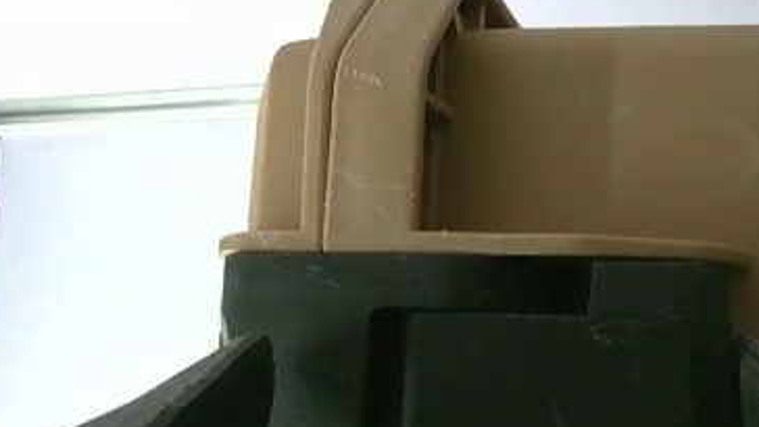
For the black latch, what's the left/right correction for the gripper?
0.5 centimetres to the left to line up with the black latch.
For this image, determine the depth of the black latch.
About 14.8 centimetres.
